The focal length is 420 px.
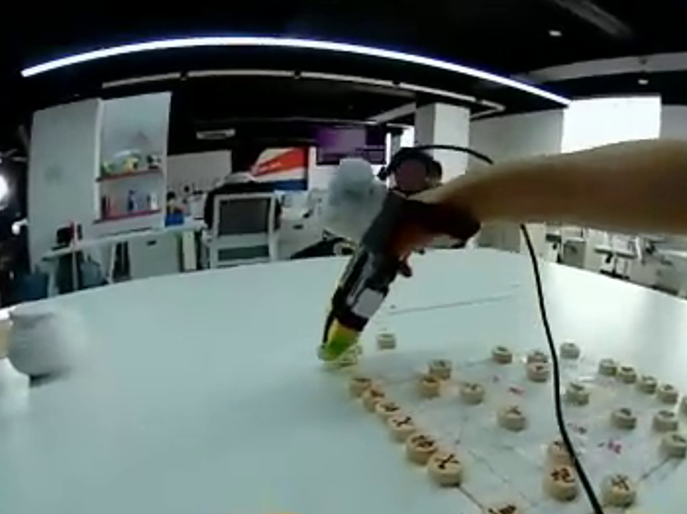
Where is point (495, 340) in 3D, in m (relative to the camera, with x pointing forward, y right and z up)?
(0.521, 0.204, -0.111)

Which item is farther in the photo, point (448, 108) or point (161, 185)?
point (448, 108)

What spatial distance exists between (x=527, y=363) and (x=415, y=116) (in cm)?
651.1

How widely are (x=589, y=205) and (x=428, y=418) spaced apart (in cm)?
23.8

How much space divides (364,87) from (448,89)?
122.8 cm

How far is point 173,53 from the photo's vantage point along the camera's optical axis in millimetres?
4077

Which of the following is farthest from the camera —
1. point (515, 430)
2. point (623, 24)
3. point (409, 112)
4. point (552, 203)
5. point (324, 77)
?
point (409, 112)

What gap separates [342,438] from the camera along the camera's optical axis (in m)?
0.317

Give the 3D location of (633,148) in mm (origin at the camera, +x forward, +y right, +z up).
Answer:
(280, 234, 105)

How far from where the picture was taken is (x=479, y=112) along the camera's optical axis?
6.219 metres

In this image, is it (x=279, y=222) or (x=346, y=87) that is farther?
(x=346, y=87)

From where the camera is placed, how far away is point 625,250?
147.21 inches

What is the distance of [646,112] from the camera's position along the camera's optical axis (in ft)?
12.439

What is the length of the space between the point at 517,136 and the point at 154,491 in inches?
251.48

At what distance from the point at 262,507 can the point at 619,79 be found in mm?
5485

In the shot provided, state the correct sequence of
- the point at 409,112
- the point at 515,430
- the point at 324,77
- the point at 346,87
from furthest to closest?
the point at 409,112, the point at 346,87, the point at 324,77, the point at 515,430

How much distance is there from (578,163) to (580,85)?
5426 millimetres

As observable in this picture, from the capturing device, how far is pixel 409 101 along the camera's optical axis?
6.487m

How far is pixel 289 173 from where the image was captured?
254.09 inches

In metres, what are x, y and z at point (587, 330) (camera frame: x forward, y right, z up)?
(0.547, 0.373, -0.105)

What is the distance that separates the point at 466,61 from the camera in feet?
14.246

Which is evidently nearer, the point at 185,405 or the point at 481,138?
the point at 185,405

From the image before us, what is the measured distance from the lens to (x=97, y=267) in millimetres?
3499
